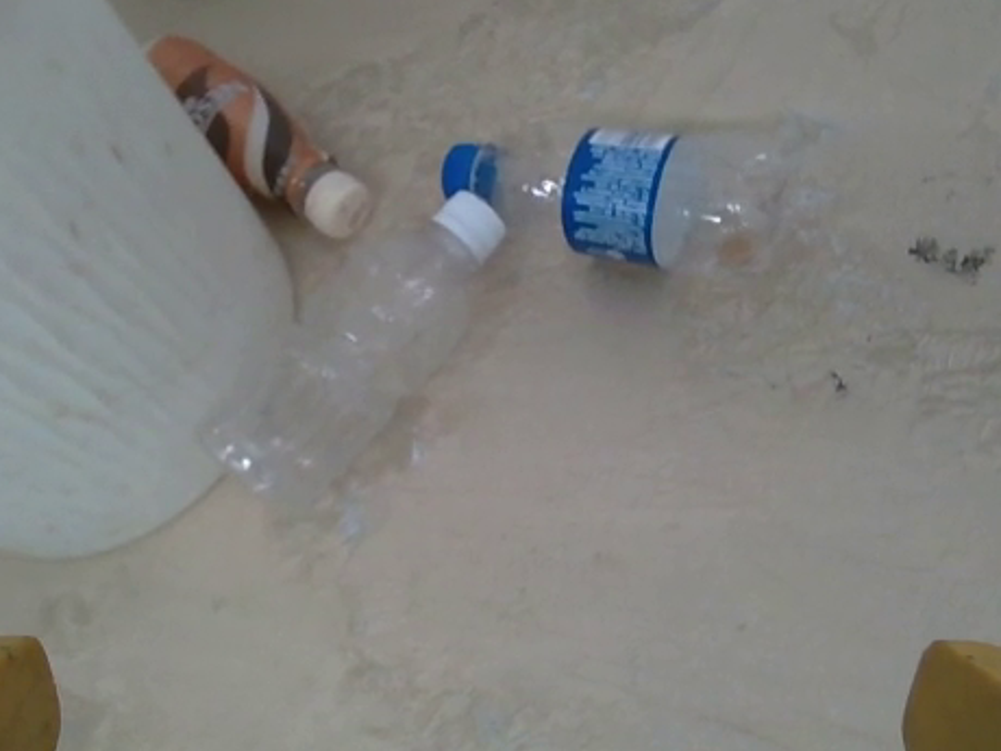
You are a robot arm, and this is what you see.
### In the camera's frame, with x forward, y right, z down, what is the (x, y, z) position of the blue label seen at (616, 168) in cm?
[35.5, 5.9, -8.4]

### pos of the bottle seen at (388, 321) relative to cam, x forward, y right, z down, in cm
[36.9, -3.7, -2.2]

